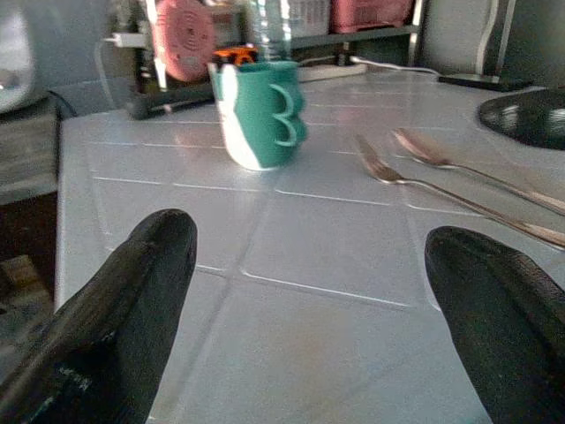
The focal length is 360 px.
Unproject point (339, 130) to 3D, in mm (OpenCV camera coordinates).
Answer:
(67, -102, 454)

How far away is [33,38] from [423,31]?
91.9 cm

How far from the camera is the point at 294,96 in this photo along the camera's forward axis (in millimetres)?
313

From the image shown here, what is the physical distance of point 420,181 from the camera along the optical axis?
30.5cm

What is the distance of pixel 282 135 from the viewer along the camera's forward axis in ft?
1.084

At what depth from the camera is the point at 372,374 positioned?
5.97 inches

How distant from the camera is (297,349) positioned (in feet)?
0.544

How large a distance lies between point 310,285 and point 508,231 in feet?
0.460

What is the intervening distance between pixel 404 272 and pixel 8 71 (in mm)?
783

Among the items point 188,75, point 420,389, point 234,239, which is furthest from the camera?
point 188,75

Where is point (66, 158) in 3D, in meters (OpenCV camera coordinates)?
(-0.279, -0.067, 0.454)

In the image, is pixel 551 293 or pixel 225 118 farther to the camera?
pixel 225 118

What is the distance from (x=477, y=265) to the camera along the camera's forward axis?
8.0 centimetres

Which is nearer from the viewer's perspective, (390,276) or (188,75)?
(390,276)

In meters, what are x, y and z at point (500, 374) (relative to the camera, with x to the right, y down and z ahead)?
(0.042, 0.032, 0.070)

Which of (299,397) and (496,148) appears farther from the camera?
(496,148)

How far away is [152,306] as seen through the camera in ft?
0.231

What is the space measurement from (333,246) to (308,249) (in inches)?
0.66

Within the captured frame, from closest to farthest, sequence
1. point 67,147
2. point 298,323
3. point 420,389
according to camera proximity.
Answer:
point 420,389, point 298,323, point 67,147

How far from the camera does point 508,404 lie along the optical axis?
6.8 centimetres

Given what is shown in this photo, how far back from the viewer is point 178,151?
1.418ft

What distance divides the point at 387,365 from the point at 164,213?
4.63 inches
